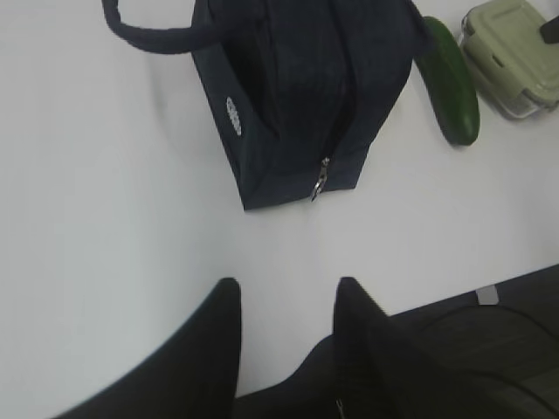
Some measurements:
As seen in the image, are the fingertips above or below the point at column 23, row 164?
Below.
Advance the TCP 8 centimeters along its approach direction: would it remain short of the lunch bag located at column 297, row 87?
Yep.
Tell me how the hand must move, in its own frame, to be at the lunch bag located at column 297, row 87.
Right 0.7 centimeters / up 4.2 centimeters / forward 17.9 centimeters.
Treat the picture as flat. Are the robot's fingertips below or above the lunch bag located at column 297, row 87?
Below.
